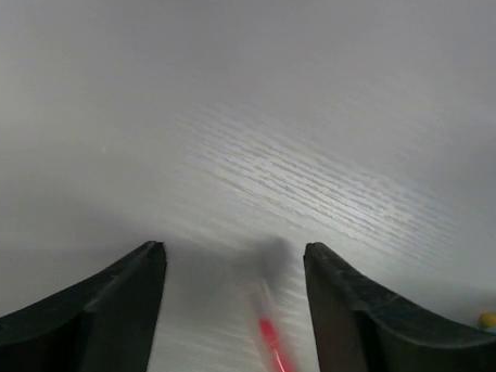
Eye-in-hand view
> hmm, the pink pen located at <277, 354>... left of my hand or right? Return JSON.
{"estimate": "right"}
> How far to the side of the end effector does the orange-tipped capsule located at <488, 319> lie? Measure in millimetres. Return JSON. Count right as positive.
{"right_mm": 107}
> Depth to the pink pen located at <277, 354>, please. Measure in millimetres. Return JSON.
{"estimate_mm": 160}
